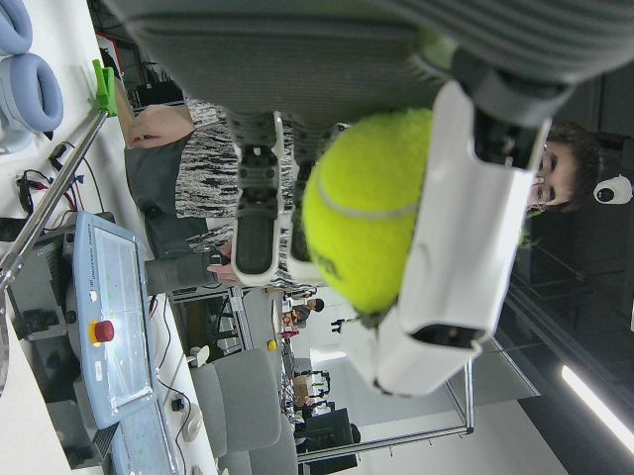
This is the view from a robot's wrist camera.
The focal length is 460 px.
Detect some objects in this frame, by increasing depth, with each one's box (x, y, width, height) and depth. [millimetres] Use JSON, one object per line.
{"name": "metal rod", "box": [0, 110, 108, 286], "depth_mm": 478}
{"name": "blue ring", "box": [0, 0, 33, 55], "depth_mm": 533}
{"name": "blue ring", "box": [10, 53, 53, 79], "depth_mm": 554}
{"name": "blue control panel", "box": [72, 212, 84, 216], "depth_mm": 702}
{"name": "green plastic clip", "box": [92, 59, 26, 58], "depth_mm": 989}
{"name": "white computer mouse", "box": [182, 404, 21, 38], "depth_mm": 1206}
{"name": "gray office chair", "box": [191, 348, 89, 109], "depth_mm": 2109}

